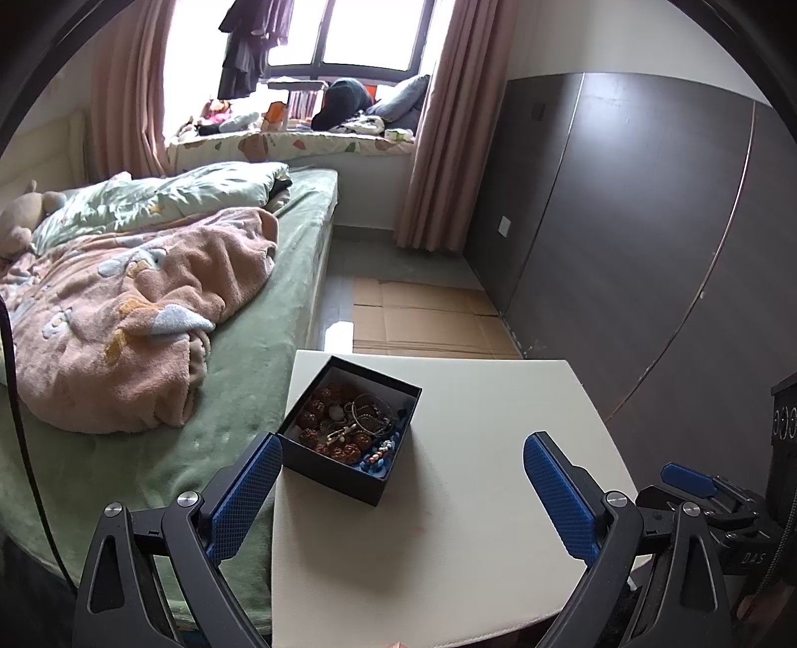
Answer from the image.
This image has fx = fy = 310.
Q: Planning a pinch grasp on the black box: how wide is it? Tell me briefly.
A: Roughly 0.108 metres.
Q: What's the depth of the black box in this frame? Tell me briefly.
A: Roughly 0.244 metres from the viewpoint.
